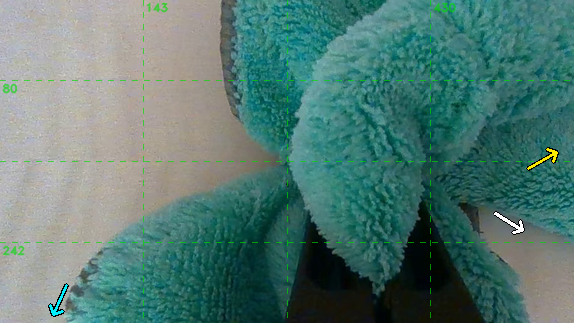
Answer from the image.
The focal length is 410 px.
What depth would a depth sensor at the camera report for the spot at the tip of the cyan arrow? Roughly 11.5 centimetres.
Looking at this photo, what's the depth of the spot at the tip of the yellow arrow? Roughly 10.9 centimetres.
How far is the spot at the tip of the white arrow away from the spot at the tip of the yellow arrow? Roughly 3.0 centimetres.
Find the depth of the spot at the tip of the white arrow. Roughly 12.4 centimetres.
